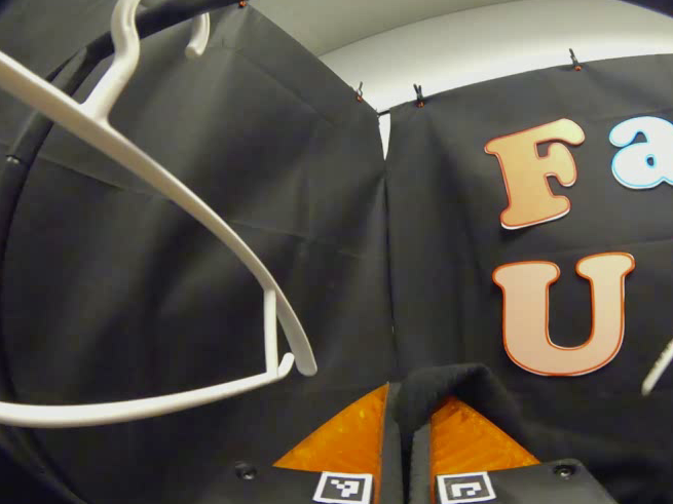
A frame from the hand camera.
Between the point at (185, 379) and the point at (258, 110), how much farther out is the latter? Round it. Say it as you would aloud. nineteen centimetres
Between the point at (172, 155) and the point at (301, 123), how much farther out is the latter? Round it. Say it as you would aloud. twenty-five centimetres
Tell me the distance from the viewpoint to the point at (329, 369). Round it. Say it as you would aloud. sixty-four centimetres
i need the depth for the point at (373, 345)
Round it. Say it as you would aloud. seventy-five centimetres
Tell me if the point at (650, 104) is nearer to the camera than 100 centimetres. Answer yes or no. yes
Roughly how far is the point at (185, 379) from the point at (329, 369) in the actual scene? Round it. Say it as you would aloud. thirty centimetres
